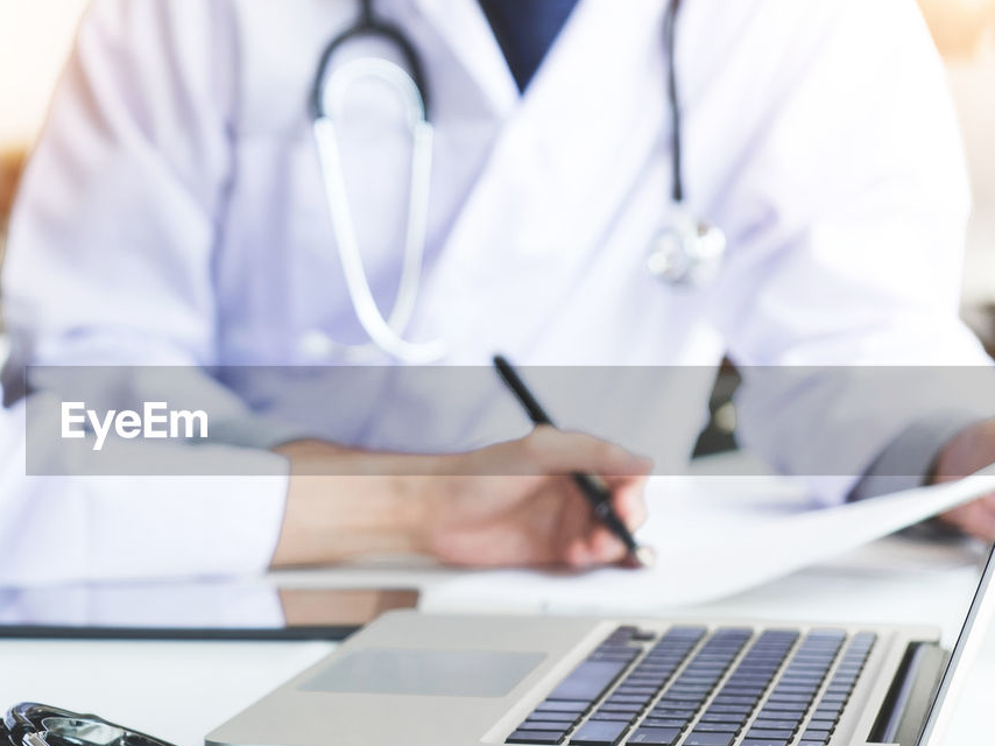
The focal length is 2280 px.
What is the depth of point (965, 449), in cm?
134.3
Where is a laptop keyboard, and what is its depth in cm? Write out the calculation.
Position in the image: (705, 692)
Endpoints: (510, 734), (860, 674)
Size in pixels = sqrt((860 - 510)^2 + (734 - 674)^2) = 355 px
Physical size ≈ 12.7 cm
Depth = focal length * physical size / size in pixels = 2280 * 12.7 / 355 = 81.6 cm
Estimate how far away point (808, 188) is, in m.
1.42
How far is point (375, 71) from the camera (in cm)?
151.0
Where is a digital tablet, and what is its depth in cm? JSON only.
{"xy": [183, 612], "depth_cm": 107.7}
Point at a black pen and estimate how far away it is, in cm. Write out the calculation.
Position in the image: (580, 479)
Endpoints: (494, 354), (648, 565)
Size in pixels = sqrt((648 - 494)^2 + (565 - 354)^2) = 261 px
Physical size ≈ 13.9 cm
Depth = focal length * physical size / size in pixels = 2280 * 13.9 / 261 = 121.4 cm
